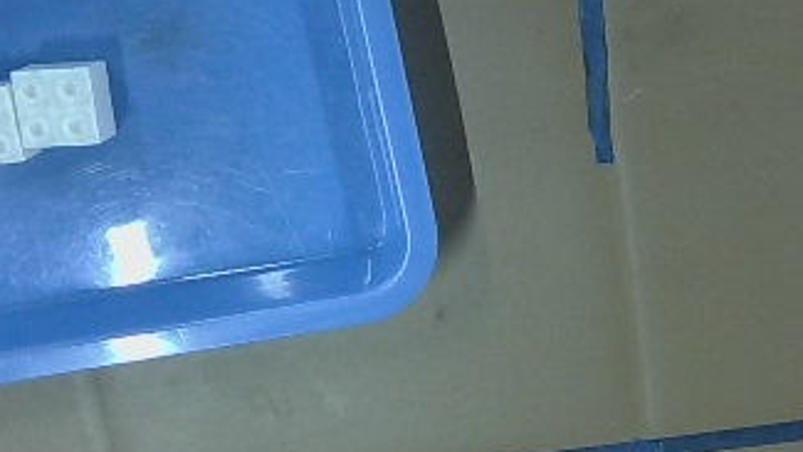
**Before the grasp: does the block @ <65, 100> fit within a 3 in grip aperture? (Y/N)**
Y.

